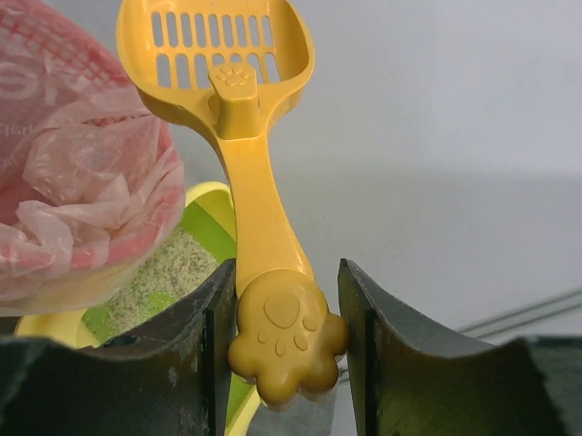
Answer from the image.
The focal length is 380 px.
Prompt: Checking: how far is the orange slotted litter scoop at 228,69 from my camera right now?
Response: Around 0.16 meters

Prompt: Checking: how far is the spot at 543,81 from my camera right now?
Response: Around 0.54 meters

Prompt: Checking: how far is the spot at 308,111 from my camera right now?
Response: Around 0.63 meters

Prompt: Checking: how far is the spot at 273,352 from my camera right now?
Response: Around 0.11 meters

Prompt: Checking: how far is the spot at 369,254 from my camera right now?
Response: Around 0.73 meters

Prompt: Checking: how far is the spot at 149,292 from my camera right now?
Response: Around 0.53 meters

